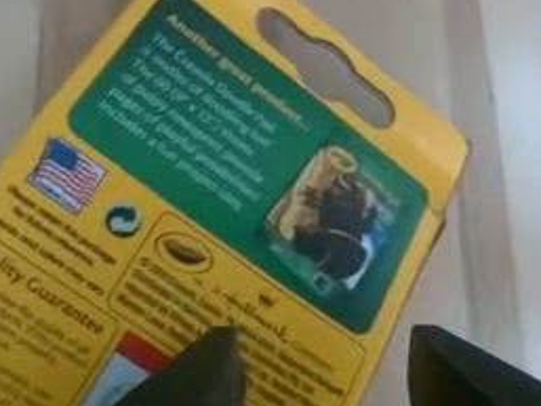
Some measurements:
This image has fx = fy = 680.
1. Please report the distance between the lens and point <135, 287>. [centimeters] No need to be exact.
10 centimeters
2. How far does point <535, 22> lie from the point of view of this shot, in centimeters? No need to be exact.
17 centimeters
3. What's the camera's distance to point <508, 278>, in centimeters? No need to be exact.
15 centimeters
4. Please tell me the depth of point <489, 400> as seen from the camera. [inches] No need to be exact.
3 inches
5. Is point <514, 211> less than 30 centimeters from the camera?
yep
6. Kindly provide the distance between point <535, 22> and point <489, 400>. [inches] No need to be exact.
5 inches
